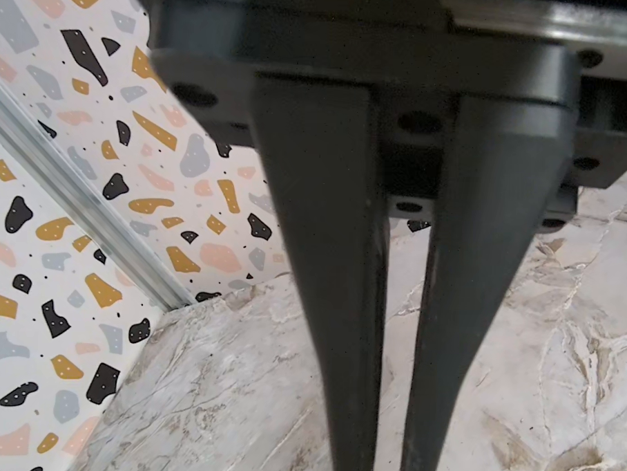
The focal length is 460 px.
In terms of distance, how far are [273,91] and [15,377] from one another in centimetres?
66.4

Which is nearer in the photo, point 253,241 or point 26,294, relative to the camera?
point 26,294

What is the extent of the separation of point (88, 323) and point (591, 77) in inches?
29.38

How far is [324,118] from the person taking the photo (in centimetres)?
8.1

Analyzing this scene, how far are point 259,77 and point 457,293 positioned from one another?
0.152 ft

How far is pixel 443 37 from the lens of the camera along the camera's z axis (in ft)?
0.25

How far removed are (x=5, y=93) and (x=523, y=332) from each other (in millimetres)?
686

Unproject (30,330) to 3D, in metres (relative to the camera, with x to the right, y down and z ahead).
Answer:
(-0.337, 0.118, 0.662)

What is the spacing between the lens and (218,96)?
95mm

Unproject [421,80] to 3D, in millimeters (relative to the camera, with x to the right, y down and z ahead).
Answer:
(18, -22, 77)

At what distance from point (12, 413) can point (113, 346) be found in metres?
0.15

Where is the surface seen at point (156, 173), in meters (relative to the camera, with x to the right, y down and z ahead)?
(-0.204, -0.071, 0.739)

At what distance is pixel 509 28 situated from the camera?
0.268 feet

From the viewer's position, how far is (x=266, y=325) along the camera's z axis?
0.61 m

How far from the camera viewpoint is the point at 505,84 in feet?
0.24

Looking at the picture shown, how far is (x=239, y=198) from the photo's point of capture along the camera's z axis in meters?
0.73

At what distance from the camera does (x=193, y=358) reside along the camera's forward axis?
2.104 feet

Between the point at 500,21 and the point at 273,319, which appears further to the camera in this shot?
the point at 273,319

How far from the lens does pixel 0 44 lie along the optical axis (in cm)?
69.4

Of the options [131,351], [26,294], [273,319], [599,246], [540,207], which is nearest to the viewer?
[540,207]

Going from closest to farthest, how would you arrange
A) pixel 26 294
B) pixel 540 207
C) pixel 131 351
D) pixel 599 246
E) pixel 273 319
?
pixel 540 207 → pixel 599 246 → pixel 273 319 → pixel 26 294 → pixel 131 351

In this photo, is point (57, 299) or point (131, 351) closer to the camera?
point (57, 299)

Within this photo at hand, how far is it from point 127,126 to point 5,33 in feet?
0.46
